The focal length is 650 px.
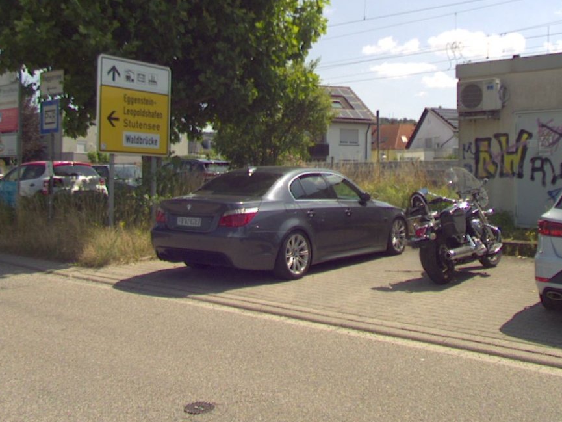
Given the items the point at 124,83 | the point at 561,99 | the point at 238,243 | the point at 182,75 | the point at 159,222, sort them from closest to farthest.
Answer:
1. the point at 238,243
2. the point at 159,222
3. the point at 124,83
4. the point at 561,99
5. the point at 182,75

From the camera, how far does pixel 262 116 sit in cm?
1278

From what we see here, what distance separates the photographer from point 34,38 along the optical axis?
393 inches

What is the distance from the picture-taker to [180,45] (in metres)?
11.4

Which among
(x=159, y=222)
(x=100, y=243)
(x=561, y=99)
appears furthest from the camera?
(x=561, y=99)

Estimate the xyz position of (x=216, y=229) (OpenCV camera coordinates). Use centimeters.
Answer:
(-77, 21, 780)

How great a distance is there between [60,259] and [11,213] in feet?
9.91

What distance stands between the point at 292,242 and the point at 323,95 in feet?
30.8

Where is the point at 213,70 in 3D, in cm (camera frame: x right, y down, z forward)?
(-128, -258, 1211)

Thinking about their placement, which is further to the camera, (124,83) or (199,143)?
(199,143)

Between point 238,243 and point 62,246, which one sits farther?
point 62,246

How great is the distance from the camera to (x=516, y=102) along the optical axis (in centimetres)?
1259

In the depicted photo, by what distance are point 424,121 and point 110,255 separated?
6403 cm

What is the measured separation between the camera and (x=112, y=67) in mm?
10144

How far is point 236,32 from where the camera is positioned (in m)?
11.5

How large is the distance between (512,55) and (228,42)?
221 inches

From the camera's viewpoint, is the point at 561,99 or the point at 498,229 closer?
the point at 498,229

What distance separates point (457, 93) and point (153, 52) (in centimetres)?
616

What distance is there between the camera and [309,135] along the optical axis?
693 inches

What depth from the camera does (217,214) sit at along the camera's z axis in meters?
7.61

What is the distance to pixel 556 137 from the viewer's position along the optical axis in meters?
12.1

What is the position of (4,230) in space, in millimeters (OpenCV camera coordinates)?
(-4944, 336, 11632)

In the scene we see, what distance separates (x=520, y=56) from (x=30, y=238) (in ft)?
31.4
